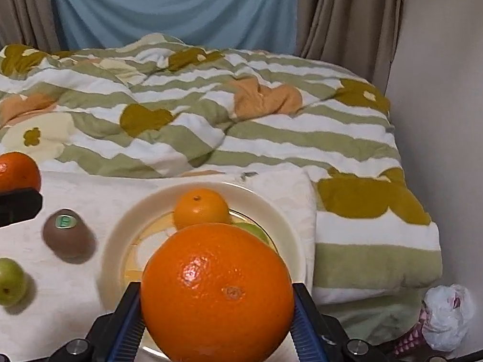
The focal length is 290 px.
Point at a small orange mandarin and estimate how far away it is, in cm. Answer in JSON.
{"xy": [201, 206], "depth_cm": 28.3}
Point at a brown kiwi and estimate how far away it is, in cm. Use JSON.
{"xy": [69, 234], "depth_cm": 29.0}
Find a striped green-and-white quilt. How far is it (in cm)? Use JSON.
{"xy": [214, 127], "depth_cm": 72.2}
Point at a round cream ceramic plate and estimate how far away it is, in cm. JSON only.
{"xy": [118, 252], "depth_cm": 29.3}
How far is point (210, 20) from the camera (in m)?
1.227
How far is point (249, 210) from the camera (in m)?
0.324
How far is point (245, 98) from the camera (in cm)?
78.4
